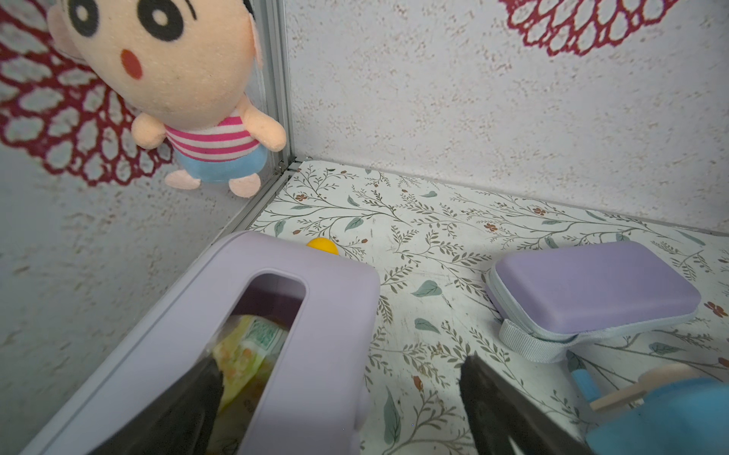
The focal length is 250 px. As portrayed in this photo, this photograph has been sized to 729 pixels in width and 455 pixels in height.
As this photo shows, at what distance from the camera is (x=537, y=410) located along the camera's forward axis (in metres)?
0.067

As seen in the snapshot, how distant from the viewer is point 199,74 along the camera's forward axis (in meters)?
0.168

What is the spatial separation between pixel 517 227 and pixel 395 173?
0.607ft

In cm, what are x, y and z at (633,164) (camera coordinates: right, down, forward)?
(40.0, -7.9, 35.4)

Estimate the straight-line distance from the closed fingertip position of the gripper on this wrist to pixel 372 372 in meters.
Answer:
0.120

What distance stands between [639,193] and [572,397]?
35.4cm

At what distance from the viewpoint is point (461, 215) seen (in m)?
0.340

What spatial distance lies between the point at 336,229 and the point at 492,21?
30.6 centimetres

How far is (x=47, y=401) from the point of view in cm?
20.9

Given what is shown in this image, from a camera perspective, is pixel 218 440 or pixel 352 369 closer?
pixel 218 440

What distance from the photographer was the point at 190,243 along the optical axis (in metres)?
0.316

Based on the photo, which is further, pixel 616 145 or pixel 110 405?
pixel 616 145

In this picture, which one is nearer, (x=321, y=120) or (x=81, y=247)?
(x=81, y=247)

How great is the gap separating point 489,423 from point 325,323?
0.070m

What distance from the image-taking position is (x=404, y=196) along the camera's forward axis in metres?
0.366

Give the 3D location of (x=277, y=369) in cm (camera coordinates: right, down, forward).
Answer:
(-2.8, 5.4, 10.2)

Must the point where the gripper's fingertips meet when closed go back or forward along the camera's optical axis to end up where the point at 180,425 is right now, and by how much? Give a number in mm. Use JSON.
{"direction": "back", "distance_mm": 27}

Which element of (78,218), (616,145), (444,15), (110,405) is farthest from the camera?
(616,145)

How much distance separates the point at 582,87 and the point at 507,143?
0.098m

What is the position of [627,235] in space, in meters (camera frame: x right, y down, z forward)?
(0.353, 0.012, 0.320)

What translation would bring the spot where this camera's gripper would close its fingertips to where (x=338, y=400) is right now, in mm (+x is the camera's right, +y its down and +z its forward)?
(-4, 15, 5)

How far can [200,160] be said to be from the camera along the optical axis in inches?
9.17

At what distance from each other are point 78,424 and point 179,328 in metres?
0.037

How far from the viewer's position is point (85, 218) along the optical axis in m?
0.207

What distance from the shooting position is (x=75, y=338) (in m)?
0.218

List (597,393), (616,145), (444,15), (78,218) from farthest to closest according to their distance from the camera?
(616,145), (444,15), (78,218), (597,393)

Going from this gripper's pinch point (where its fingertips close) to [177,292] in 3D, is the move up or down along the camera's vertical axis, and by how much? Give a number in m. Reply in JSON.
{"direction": "up", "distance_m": 0.020}
